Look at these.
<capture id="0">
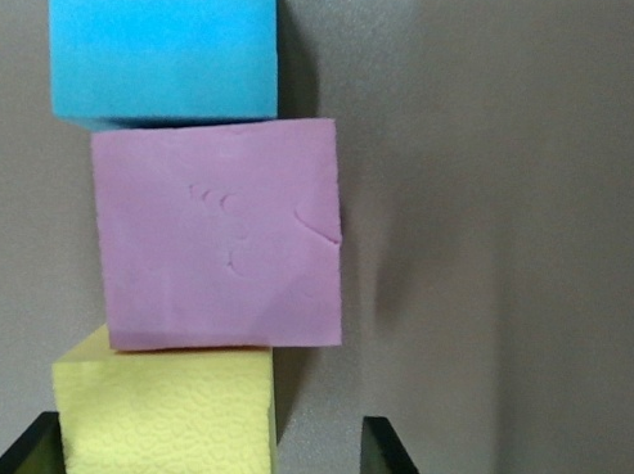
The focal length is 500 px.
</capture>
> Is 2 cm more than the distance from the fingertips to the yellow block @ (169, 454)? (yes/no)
no
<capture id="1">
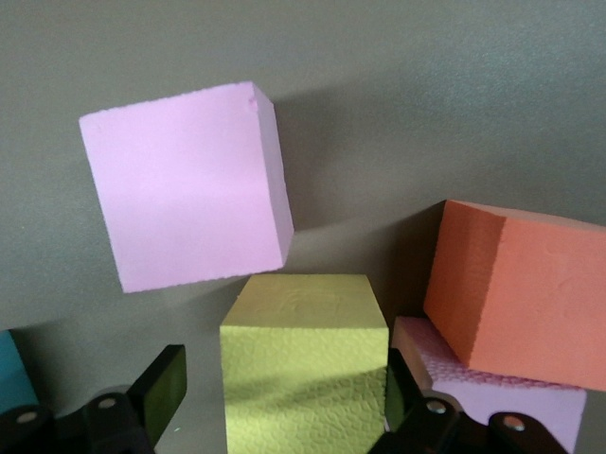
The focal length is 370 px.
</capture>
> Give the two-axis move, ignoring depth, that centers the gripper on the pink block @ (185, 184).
left by 3.0 cm, up by 8.1 cm
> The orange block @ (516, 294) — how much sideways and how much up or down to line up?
right by 8.6 cm, up by 4.2 cm
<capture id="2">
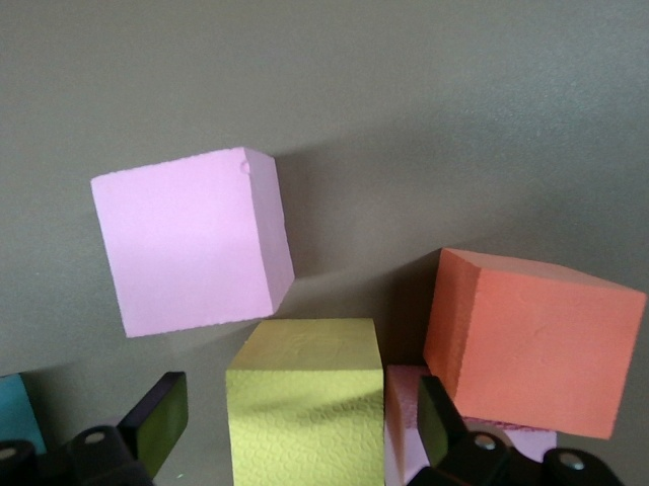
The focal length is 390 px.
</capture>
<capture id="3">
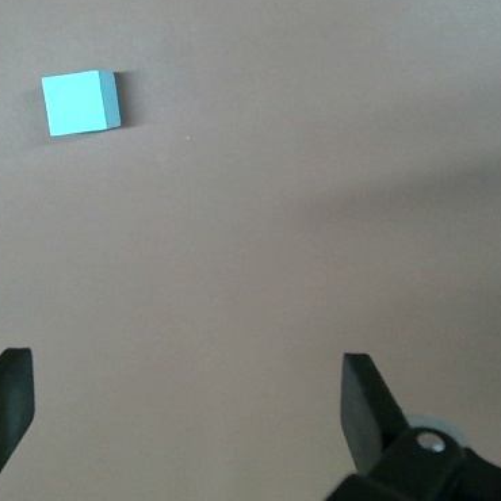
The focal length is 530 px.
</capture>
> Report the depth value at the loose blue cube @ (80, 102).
52.0 cm
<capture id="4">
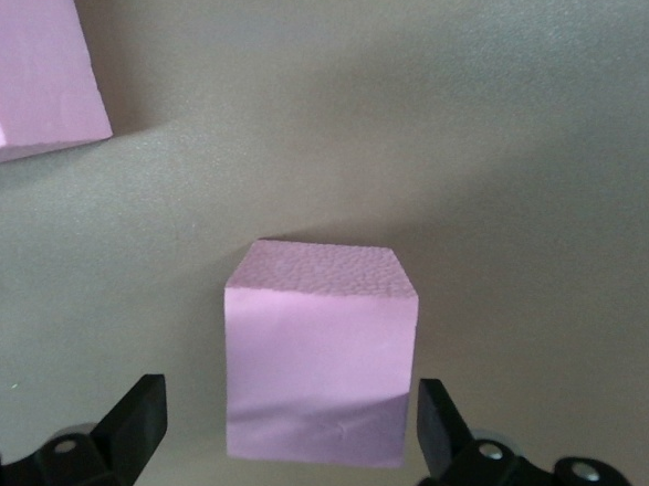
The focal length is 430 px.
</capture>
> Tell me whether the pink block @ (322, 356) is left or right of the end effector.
right
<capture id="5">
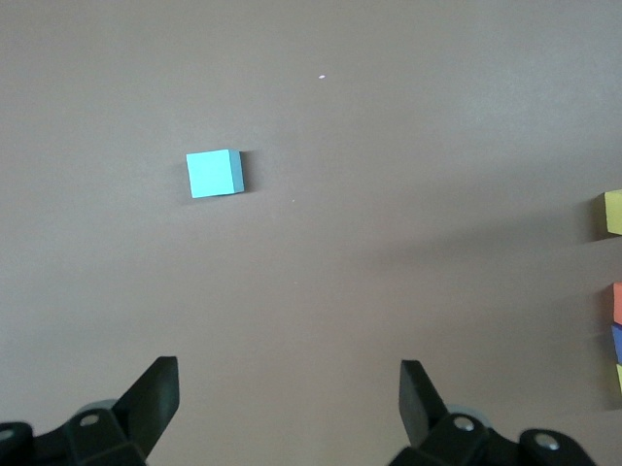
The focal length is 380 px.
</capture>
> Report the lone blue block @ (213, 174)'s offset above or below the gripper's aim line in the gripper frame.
up by 11.6 cm
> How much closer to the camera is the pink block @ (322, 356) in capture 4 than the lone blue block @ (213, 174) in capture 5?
36.9 cm
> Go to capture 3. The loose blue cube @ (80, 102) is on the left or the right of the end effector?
left
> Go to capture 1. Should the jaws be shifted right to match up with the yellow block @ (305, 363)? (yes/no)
yes
